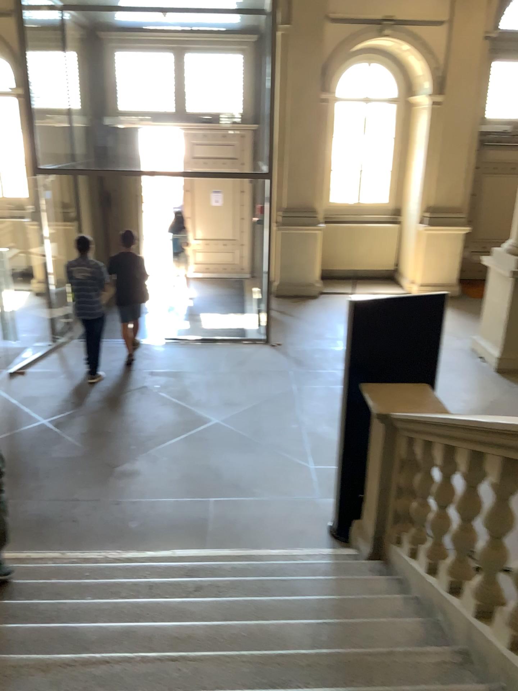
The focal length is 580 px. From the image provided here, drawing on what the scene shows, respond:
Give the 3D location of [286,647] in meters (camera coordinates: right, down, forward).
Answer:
(0.12, 1.28, 2.38)

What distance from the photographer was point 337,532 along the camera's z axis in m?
4.27

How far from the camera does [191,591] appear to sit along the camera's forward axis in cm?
311

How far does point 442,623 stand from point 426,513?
2.06ft

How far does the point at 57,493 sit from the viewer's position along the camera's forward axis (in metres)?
4.82

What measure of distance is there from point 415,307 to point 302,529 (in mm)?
1838

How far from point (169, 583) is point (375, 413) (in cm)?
156

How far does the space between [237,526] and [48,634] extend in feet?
6.34

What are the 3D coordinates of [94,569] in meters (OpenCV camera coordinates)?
(-0.97, 1.38, 3.44)

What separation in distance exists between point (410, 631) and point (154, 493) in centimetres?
268

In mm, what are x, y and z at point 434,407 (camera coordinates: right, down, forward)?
(1048, 414, 3426)

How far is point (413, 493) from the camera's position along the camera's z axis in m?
3.38

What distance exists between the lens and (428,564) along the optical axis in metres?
3.09

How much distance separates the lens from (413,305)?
3.88 m

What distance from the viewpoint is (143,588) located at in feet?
10.3

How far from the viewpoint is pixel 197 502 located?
4.66 m

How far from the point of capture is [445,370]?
412 centimetres
